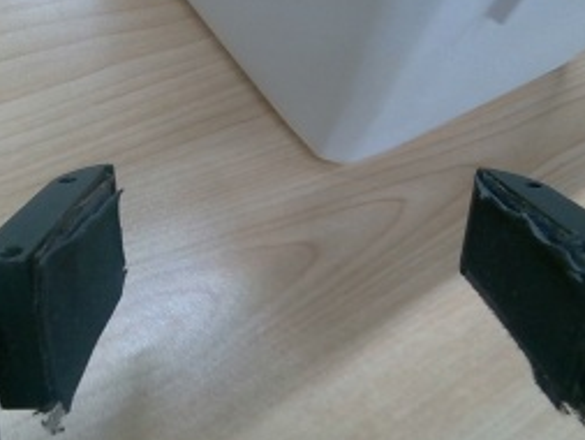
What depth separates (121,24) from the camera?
0.198m

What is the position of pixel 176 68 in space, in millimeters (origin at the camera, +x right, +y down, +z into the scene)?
(-46, -59, 193)

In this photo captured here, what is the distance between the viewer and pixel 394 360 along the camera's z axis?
15.5cm

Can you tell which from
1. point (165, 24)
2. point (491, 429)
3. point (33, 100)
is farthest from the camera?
point (165, 24)

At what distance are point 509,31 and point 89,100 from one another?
0.466ft

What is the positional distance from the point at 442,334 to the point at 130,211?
4.23 inches

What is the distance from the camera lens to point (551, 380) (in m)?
0.087

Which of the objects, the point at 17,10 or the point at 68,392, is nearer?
the point at 68,392

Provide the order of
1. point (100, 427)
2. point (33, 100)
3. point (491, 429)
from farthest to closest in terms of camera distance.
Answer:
point (33, 100)
point (491, 429)
point (100, 427)

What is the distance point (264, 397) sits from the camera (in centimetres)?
14.2

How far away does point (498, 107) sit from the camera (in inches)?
8.68

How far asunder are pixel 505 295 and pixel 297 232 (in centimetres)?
8.2

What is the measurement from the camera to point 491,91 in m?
0.200

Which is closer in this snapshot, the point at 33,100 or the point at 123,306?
the point at 123,306

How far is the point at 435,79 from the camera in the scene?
155 millimetres

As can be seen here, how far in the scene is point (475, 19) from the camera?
132 millimetres

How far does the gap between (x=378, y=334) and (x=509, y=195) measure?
2.95 inches

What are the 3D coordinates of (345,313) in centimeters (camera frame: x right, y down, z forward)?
(1.6, 2.9, 15.9)

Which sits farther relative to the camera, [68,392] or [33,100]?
[33,100]

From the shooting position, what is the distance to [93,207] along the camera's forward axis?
9.0cm

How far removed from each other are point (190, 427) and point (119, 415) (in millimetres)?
19

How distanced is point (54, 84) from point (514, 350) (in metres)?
0.183

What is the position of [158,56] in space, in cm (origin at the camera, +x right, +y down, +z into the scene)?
(-5.3, -6.4, 19.4)
